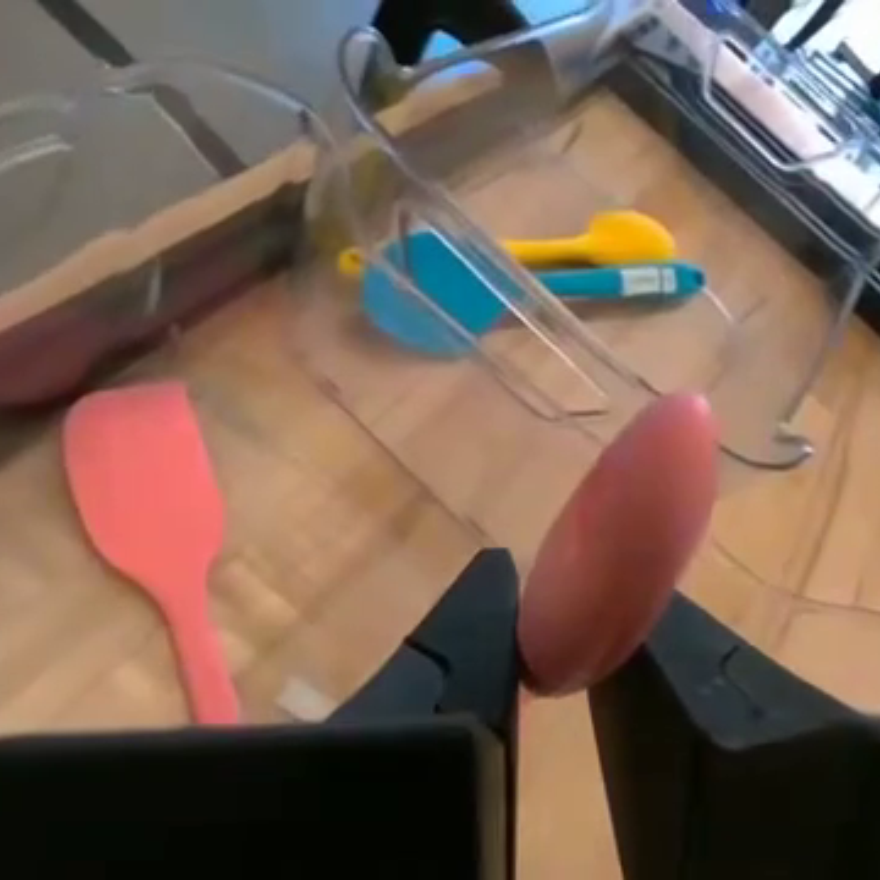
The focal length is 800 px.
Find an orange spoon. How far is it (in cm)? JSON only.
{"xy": [627, 534], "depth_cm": 7.2}
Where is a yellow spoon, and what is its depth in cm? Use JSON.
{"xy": [627, 235], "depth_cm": 38.4}
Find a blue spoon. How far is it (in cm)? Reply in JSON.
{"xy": [658, 282], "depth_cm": 38.2}
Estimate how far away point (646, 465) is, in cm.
7.3
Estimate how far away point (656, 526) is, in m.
0.07
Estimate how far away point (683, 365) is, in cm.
37.6
